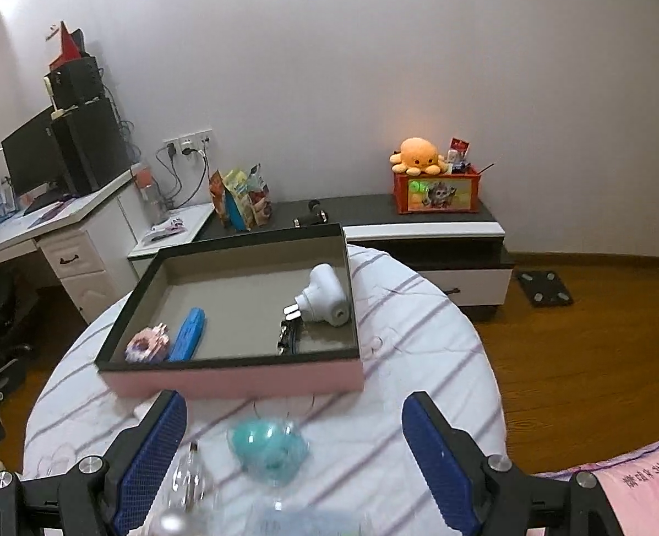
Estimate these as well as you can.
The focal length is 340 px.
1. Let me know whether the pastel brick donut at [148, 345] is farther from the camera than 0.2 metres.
Yes.
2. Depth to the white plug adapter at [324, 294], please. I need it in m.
Close to 0.36 metres.
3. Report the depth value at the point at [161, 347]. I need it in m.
0.35 metres.
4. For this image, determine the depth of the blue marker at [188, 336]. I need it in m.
0.37 metres or so.
